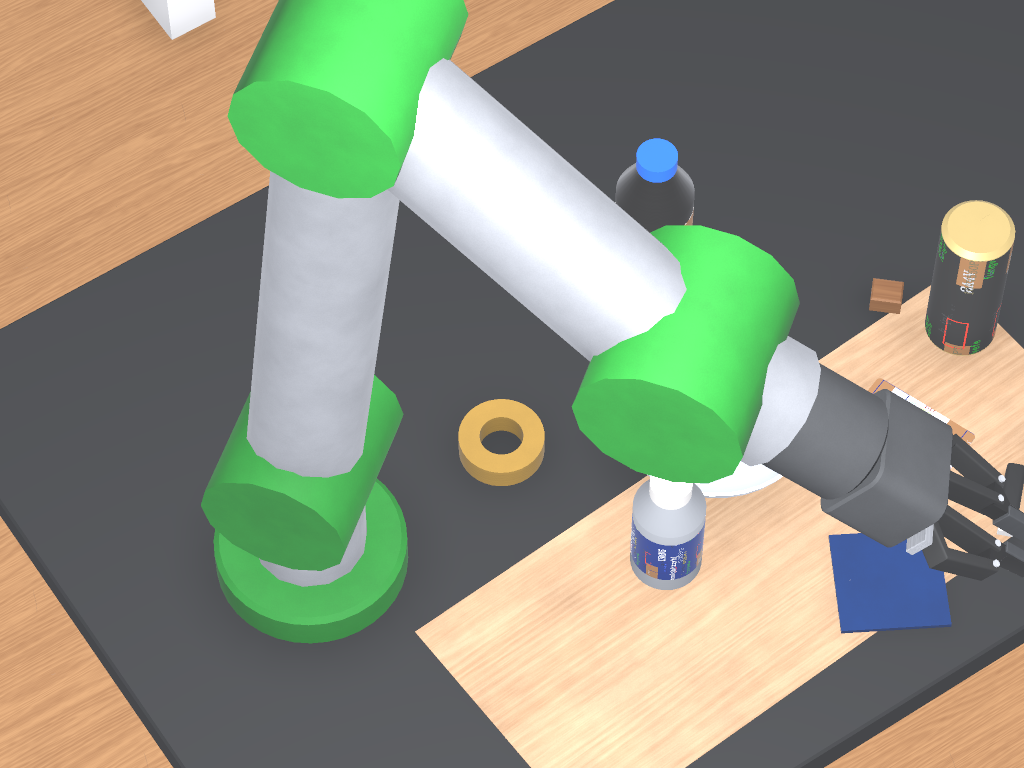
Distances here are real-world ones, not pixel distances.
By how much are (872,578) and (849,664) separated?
0.230 ft

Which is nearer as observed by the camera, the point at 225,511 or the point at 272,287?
the point at 272,287

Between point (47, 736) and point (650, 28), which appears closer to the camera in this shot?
point (650, 28)

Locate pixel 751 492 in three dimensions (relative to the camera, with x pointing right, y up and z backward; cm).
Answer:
(17.2, -7.8, -265.0)

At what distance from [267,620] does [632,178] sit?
0.417 metres

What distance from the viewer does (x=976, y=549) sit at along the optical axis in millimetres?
2280

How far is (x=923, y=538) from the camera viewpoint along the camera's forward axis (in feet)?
7.348

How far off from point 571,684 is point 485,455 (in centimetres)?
18.8

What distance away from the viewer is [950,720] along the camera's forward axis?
3594mm

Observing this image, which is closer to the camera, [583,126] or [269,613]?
[269,613]

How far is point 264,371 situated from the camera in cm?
238.3

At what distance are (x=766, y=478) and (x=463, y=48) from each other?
144.9cm

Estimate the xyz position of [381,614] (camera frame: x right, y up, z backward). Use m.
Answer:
(-0.093, -0.164, -2.626)

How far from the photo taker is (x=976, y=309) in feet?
8.824

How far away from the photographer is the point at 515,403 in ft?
8.869

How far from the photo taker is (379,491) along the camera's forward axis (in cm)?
264.5

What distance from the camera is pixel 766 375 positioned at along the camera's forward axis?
7.118ft

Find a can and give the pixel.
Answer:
(969, 277)
